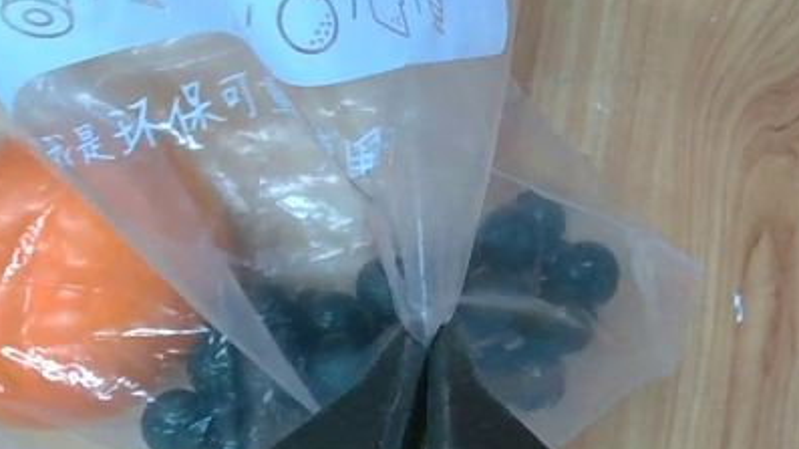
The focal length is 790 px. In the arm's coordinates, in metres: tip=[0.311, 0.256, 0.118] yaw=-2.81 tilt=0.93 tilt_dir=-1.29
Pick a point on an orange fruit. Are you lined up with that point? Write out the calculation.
Orange fruit: at (27, 288)
Going straight down, the gripper lands at: (419, 322)
Error right in the image: about -0.099 m
Error up in the image: about 0.010 m
Image right, in the arm's axes = (cos(yaw), sin(yaw)) = (cos(-2.81), sin(-2.81)) = (-0.946, -0.326)
Image up, in the arm's axes = (-sin(yaw), cos(yaw)) = (0.326, -0.946)
Move = error right * image right + error up * image up = -0.099 * (-0.946, -0.326) + 0.010 * (0.326, -0.946) = (0.097, 0.023) m
Target = tip + move = (0.311, 0.256) + (0.097, 0.023) = (0.408, 0.279) m
Length of the move = sqrt(0.097^2 + 0.023^2) = 0.100 m
Lined up (within 0.02 m)? 0.100 >= 0.02, so no
